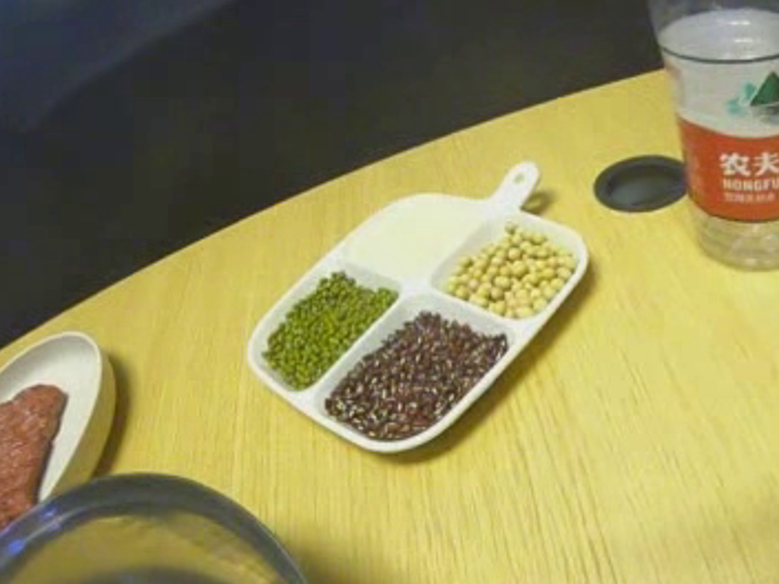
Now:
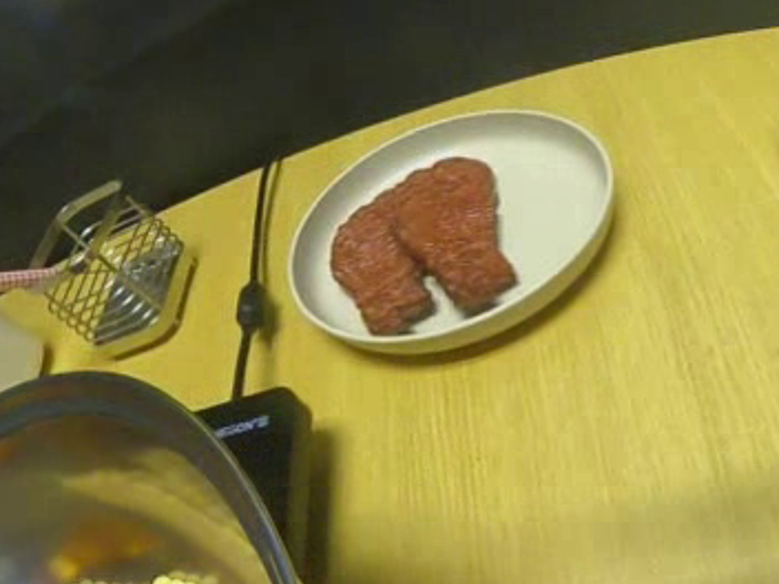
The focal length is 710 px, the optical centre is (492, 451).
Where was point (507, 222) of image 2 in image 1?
[54, 457]
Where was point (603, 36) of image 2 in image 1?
[196, 216]
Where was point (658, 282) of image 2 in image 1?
hidden
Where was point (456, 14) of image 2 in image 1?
[65, 219]
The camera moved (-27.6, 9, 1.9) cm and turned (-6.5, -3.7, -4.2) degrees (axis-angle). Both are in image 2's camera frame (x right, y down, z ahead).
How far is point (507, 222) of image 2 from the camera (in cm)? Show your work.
Same point in image 1: (54, 457)
Lens distortion: too large to triangulate
Depth ≈ 41.2 cm
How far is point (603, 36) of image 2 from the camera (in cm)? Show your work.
Same point in image 1: (196, 216)
Lens distortion: too large to triangulate
Depth ≈ 47.6 cm
